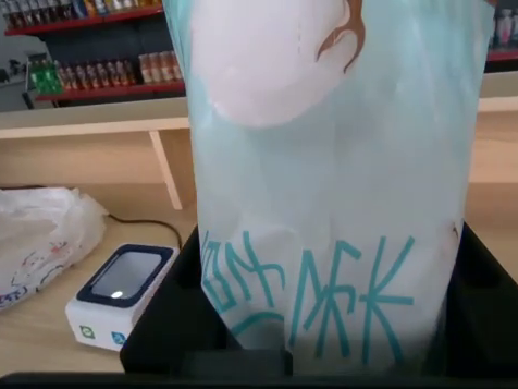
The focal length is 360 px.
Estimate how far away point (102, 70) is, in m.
2.07
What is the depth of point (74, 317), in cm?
39.0
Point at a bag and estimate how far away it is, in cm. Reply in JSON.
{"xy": [334, 82], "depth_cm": 6.3}
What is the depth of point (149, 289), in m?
0.39
